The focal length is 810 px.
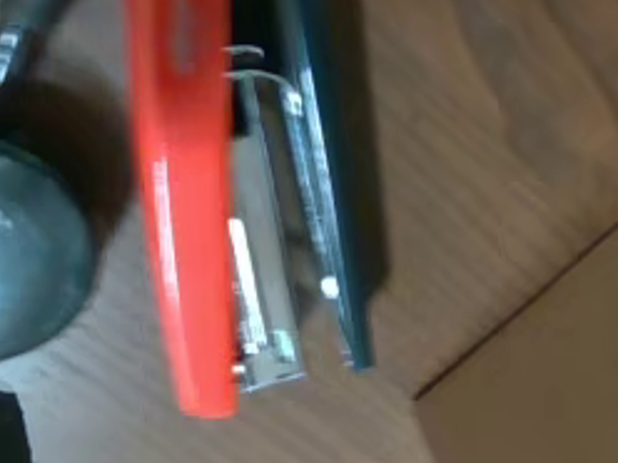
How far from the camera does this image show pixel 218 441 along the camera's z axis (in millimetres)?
192

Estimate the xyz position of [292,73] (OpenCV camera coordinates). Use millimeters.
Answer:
(-3, -27, 136)

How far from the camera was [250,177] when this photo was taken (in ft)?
0.47

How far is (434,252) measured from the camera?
18.0cm

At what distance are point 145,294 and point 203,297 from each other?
27mm

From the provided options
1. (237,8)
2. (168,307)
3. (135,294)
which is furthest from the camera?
(135,294)

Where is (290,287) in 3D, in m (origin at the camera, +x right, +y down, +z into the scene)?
(-0.003, 0.011, 0.160)

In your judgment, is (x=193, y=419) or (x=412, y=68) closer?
(x=412, y=68)

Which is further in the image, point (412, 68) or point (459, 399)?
point (459, 399)

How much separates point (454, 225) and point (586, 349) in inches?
1.48

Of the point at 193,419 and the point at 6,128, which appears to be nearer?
the point at 6,128

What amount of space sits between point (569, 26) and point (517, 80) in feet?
0.05

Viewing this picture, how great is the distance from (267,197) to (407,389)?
7.2cm

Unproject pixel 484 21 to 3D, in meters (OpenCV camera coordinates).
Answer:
(0.035, -0.042, 0.158)

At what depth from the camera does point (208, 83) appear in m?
0.13

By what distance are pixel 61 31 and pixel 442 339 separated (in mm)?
108

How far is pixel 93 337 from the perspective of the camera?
174 mm

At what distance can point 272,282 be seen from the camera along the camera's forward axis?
0.16 metres

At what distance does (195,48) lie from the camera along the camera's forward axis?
127 millimetres

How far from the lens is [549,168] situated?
0.577ft

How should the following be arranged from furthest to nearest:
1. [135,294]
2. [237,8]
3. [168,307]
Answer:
[135,294] → [168,307] → [237,8]

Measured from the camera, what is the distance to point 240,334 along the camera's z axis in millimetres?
159

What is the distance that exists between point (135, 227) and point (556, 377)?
0.09 meters
